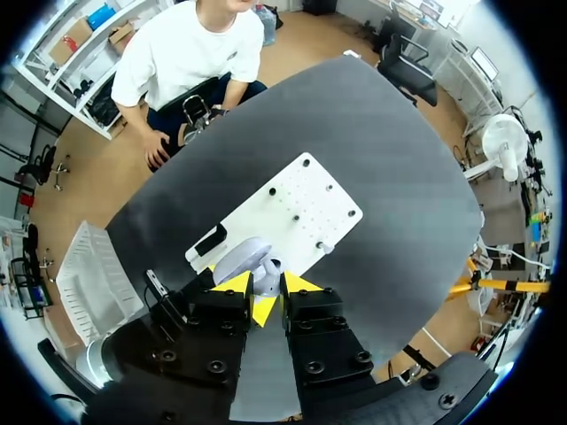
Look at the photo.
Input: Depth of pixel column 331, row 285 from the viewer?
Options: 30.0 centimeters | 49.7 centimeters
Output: 30.0 centimeters
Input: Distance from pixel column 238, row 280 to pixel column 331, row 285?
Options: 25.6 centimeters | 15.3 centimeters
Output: 25.6 centimeters
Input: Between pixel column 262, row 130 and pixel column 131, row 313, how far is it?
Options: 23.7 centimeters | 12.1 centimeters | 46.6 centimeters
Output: 46.6 centimeters
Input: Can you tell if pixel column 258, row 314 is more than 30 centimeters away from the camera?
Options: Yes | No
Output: No
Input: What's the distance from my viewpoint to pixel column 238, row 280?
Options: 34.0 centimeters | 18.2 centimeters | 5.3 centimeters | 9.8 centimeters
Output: 9.8 centimeters
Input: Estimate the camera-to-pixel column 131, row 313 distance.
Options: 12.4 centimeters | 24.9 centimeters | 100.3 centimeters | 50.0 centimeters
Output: 24.9 centimeters
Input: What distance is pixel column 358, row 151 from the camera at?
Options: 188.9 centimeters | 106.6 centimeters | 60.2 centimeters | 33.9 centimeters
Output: 33.9 centimeters
